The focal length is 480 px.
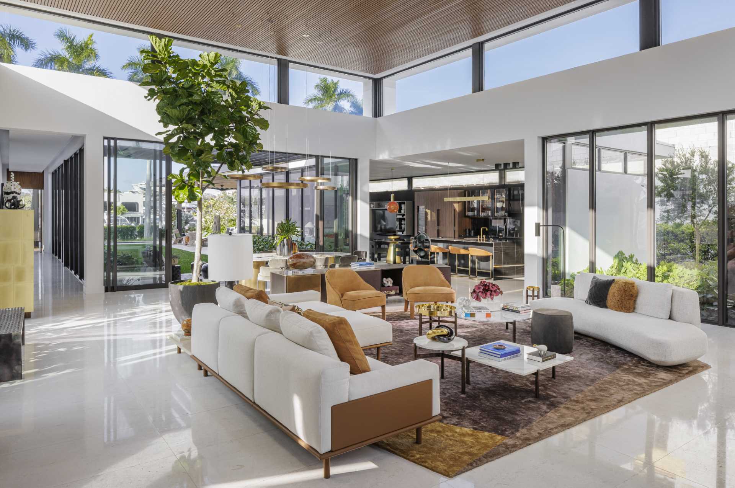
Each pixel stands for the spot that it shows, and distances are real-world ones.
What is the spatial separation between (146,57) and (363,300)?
12.3 feet

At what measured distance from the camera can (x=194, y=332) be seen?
14.7ft

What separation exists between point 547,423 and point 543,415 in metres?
0.15

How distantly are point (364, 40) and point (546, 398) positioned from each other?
318 inches

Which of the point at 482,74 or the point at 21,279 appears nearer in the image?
the point at 21,279

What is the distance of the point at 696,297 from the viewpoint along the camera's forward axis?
505 centimetres

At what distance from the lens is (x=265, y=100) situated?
11062 millimetres

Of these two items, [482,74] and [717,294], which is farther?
[482,74]

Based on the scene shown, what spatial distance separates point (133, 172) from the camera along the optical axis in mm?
9641

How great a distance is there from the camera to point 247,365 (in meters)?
3.43

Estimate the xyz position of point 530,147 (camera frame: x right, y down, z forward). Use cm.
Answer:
(299, -177, 888)

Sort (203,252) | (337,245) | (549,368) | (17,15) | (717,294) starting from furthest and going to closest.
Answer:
1. (203,252)
2. (337,245)
3. (17,15)
4. (717,294)
5. (549,368)

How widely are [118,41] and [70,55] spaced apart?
8010 millimetres

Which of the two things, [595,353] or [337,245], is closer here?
[595,353]

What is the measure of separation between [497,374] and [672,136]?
497 centimetres

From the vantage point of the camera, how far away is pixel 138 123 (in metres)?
9.51

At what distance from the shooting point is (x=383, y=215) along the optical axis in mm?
17719

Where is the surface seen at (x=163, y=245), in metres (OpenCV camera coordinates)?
(-4.22, 0.02, 10.01)

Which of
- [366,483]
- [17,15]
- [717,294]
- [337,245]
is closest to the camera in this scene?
[366,483]

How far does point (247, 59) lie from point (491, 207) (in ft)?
25.8

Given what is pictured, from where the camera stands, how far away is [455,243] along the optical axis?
13.6 m

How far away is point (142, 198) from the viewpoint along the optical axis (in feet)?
32.0

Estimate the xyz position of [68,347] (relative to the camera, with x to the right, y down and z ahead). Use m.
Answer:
(-3.31, 1.15, 5.38)
